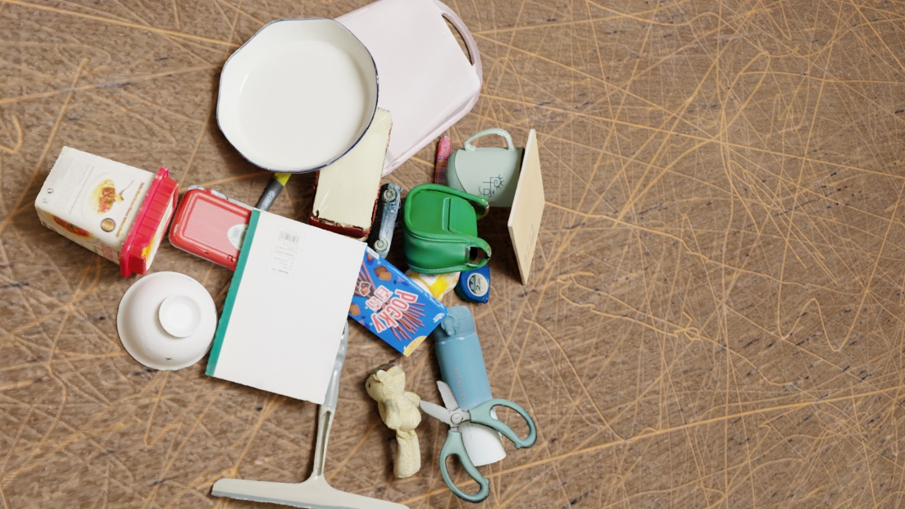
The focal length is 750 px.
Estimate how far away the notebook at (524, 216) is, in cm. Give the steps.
Opposite edges: (532, 129), (524, 284)
Actual size ≈ 22.5 cm
Apparent size = √((532 - 524)² + (284 - 129)²) = 155 px
Distance from the camera = focal length × actual size / apparent size = 750 × 22.5 / 155 = 108.9 cm
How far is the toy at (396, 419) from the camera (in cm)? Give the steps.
Opposite edges: (382, 365), (417, 472)
Actual size ≈ 14.8 cm
Apparent size = √((417 - 382)² + (472 - 365)²) = 113 px
Distance from the camera = focal length × actual size / apparent size = 750 × 14.8 / 113 = 98.2 cm
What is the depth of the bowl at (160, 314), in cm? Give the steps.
Opposite edges: (116, 320), (217, 320)
Actual size ≈ 11.7 cm
Apparent size = 217 - 116 = 101 px
Distance from the camera = focal length × actual size / apparent size = 750 × 11.7 / 101 = 86.9 cm
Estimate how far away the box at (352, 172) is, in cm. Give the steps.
Opposite edges: (379, 108), (352, 237)
Actual size ≈ 17.1 cm
Apparent size = √((379 - 352)² + (237 - 108)²) = 132 px
Distance from the camera = focal length × actual size / apparent size = 750 × 17.1 / 132 = 97.2 cm
